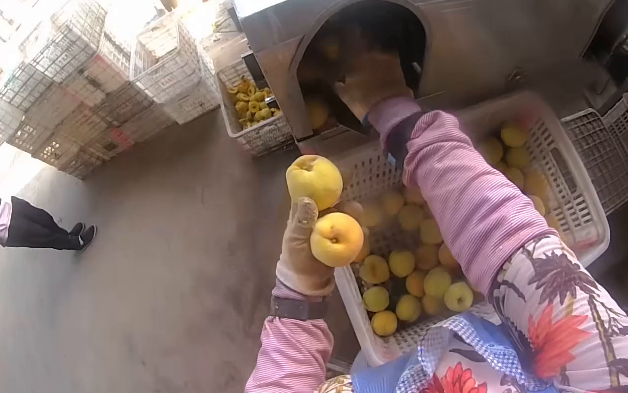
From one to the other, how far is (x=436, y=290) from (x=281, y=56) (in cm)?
53.4

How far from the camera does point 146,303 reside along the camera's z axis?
1.543 m

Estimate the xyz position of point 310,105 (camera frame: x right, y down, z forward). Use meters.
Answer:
(-0.004, -0.141, 0.458)

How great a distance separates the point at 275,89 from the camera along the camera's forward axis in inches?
13.03

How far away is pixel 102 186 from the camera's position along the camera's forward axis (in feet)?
6.431

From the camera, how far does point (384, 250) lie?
2.366ft

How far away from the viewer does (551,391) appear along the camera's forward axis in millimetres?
119

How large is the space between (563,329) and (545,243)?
0.079m

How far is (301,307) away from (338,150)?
0.846 feet

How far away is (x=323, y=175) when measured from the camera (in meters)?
0.323

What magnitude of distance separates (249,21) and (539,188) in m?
0.643

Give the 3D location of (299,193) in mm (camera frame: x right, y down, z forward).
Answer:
(-16, -3, 327)

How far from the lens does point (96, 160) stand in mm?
1947

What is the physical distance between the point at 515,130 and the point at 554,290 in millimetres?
536

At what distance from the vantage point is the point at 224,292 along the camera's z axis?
1.445 meters

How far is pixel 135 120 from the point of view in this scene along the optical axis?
1.742 metres

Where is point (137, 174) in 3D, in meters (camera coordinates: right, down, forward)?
(-1.247, -0.175, 1.896)
